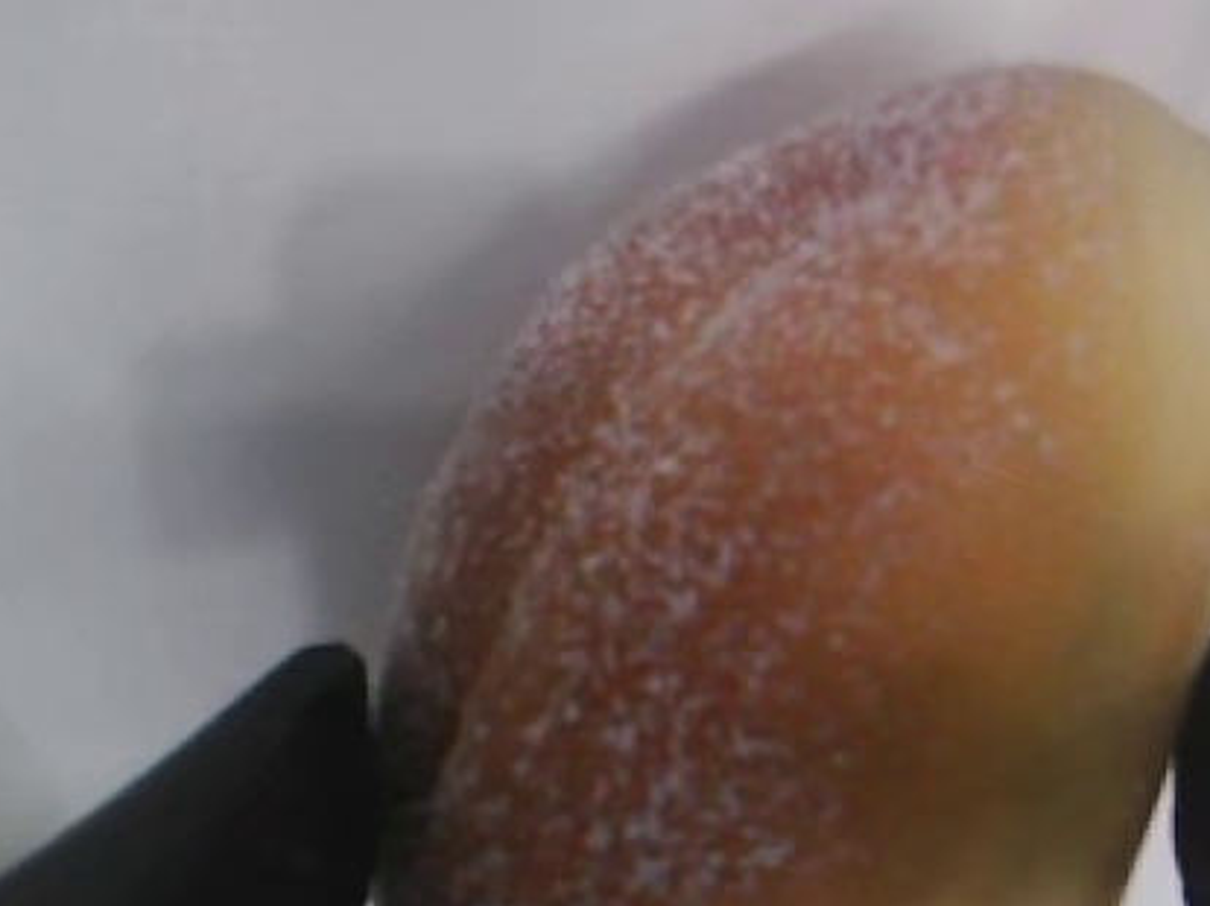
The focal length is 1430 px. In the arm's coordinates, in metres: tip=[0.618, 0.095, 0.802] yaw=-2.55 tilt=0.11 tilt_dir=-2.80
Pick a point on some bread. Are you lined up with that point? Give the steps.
Bread: at (828, 533)
Where the gripper would land: (778, 750)
Error right in the picture ≈ 0.000 m
Error up in the picture ≈ 0.031 m
Picture right, in the arm's axes = (cos(yaw), sin(yaw)) = (cos(-2.55), sin(-2.55)) = (-0.830, -0.558)
Picture up, in the arm's axes = (-sin(yaw), cos(yaw)) = (0.558, -0.830)
Move = error right × picture right + error up × picture up = 0.000 × (-0.830, -0.558) + 0.031 × (0.558, -0.830) = (0.017, -0.026) m
New position = tip + move = (0.618, 0.095) + (0.017, -0.026) = (0.635, 0.069) m
Distance to move = √(0.017² + (-0.026)²) = 0.031 m
Lined up (within 0.02 m)? 0.031 ≥ 0.02, so no
